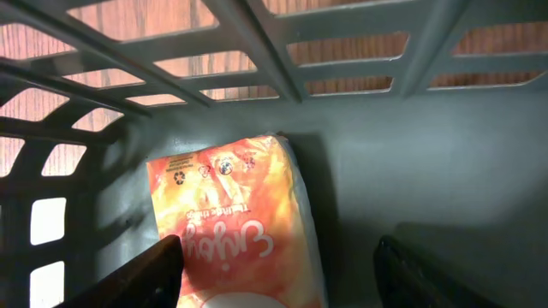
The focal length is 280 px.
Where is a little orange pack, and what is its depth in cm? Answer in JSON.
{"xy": [229, 192], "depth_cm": 9.0}
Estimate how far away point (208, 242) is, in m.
0.09
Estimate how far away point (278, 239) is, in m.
0.09
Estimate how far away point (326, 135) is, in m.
0.11
